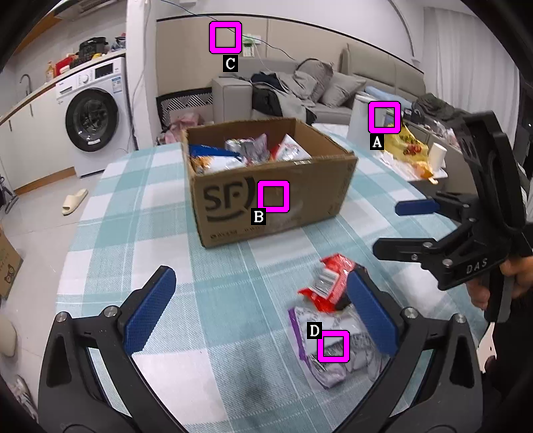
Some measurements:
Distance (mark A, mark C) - 162.3 cm
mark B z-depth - 22.3 cm
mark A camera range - 64.9 cm
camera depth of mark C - 137.3 cm
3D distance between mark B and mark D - 16.0 cm
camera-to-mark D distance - 12.7 cm
